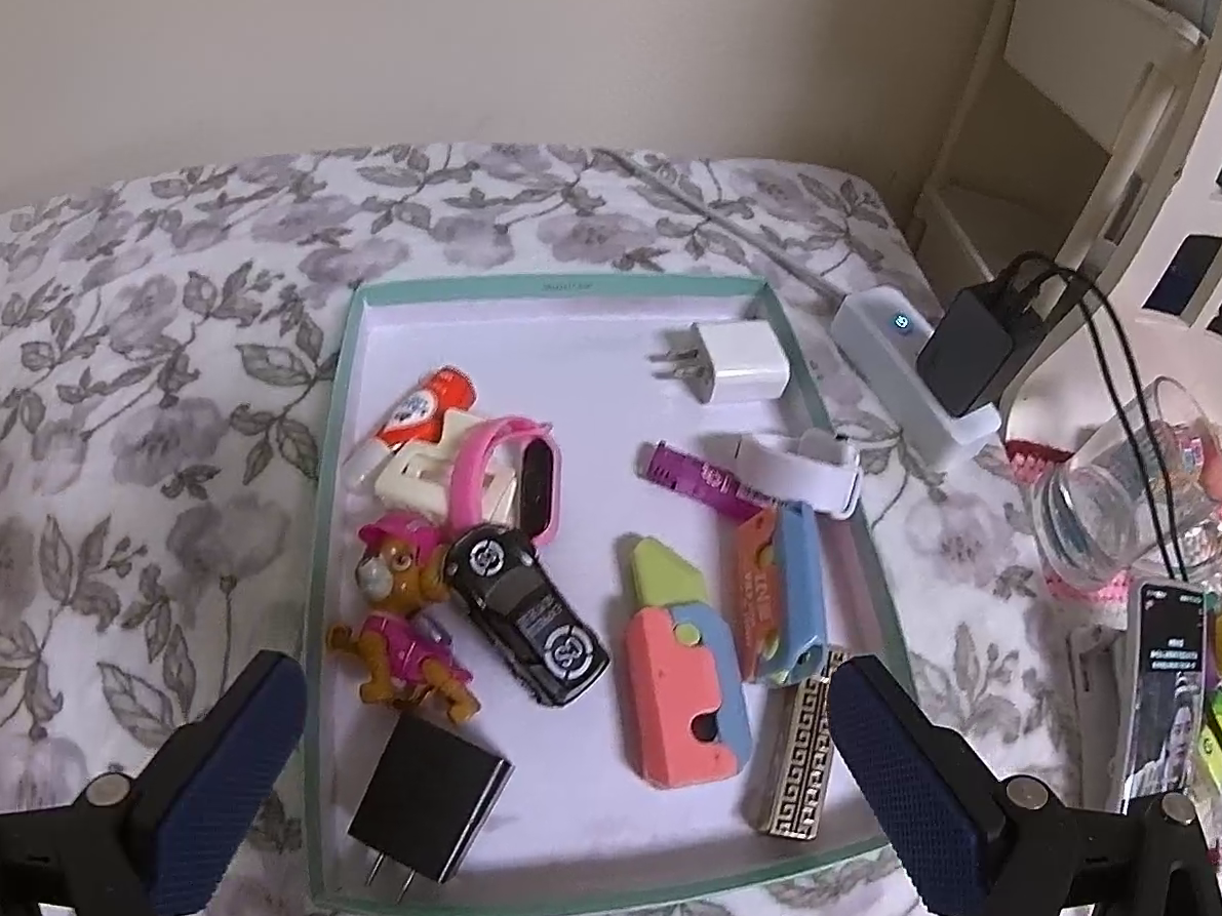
Which way, right or left, should the black adapter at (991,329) be shifted to be centred horizontally in the image?

Left

Toward which side of the frame must the black adapter be moved to get to the black toy car? Say left or right.

Left

Pretend the robot grabs the white charger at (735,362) and brings it to the black toy car. Does the gripper carry it left or right in the frame?

Left

Versus the purple tube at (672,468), is the black adapter further right or further left in the image?

Right

From this view, does the black toy car appear narrower than 1 cm?

No

